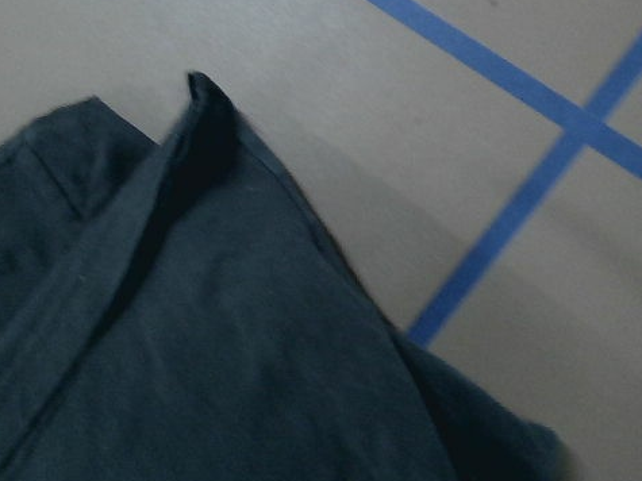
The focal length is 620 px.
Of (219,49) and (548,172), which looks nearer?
(548,172)

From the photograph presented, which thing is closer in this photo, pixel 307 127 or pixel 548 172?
pixel 548 172

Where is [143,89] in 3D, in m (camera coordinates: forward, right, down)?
(0.272, -0.078, -0.067)

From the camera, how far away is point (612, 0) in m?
0.231

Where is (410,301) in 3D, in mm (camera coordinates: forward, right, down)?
(242, 34, 24)

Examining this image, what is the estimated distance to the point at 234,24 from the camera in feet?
0.870

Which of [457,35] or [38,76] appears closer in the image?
[457,35]

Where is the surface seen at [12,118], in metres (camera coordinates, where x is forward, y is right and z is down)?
(0.285, -0.142, -0.056)

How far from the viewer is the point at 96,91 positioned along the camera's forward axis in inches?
10.92

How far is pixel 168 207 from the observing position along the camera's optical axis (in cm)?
25.9

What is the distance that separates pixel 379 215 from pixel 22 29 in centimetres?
19.1

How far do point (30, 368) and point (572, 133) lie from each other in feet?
0.768

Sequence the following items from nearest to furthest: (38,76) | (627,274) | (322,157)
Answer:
(627,274)
(322,157)
(38,76)

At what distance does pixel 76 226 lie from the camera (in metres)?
0.264

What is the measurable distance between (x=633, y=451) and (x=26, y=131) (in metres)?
0.272

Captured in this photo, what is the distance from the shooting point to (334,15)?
0.256 meters

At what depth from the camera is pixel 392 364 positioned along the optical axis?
0.779 feet

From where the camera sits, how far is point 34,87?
0.933 feet

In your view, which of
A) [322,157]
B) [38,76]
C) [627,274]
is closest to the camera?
[627,274]

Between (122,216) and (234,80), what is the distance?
0.074 metres

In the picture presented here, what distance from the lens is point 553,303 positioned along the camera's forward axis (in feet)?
0.760

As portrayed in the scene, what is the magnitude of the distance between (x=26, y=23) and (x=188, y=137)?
0.105 m

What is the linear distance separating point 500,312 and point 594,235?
44 mm
